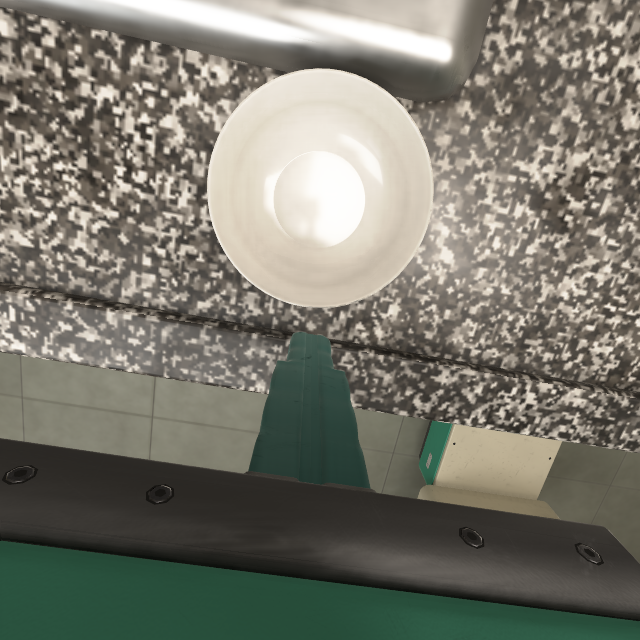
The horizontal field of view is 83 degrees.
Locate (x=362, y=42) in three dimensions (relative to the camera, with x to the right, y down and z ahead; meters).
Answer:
(0.024, -0.154, 0.201)

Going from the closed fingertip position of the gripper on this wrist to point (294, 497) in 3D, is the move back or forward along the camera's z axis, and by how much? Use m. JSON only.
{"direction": "back", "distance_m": 0.137}

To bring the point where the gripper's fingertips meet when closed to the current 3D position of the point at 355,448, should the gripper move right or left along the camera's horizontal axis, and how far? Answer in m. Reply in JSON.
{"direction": "right", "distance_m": 0.017}

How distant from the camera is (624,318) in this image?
27.0cm

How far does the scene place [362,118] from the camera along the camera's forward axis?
0.207 metres

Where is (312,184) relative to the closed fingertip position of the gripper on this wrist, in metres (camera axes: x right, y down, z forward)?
(0.002, -0.105, 0.024)

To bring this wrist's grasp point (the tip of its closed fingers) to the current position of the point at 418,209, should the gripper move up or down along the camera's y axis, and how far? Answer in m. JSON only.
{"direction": "up", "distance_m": 0.081}

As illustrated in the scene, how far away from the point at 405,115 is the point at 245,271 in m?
0.116

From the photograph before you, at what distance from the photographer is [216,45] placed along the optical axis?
0.209 meters

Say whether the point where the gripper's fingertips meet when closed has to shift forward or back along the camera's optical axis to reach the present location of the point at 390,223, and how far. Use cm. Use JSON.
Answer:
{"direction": "forward", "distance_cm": 2.2}

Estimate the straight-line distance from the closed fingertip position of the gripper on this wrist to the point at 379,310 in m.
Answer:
0.080

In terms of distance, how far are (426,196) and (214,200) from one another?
4.50 inches

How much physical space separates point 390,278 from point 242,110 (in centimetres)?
11.6

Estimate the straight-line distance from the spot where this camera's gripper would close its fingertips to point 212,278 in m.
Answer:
0.095

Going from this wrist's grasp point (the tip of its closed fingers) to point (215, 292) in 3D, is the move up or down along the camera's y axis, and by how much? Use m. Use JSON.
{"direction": "up", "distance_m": 0.038}

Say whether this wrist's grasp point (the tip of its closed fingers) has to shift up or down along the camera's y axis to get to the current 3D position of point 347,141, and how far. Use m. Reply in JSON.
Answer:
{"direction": "up", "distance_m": 0.127}

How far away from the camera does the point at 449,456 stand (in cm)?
113.2

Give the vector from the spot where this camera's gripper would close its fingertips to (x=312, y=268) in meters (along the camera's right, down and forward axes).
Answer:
(0.002, -0.053, 0.033)

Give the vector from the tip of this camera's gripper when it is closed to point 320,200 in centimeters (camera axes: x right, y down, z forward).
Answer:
(0.7, -9.6, 2.7)

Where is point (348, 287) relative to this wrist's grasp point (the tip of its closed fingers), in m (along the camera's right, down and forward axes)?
(0.024, -0.039, 0.016)
